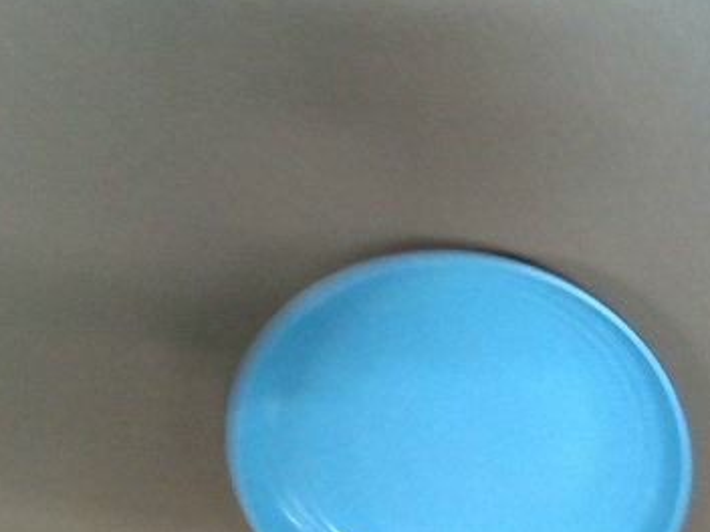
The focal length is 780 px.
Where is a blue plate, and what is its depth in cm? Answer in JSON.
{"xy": [458, 434], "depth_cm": 34.9}
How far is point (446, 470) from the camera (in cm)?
35.7
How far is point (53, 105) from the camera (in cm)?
31.9
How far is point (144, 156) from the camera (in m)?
0.322
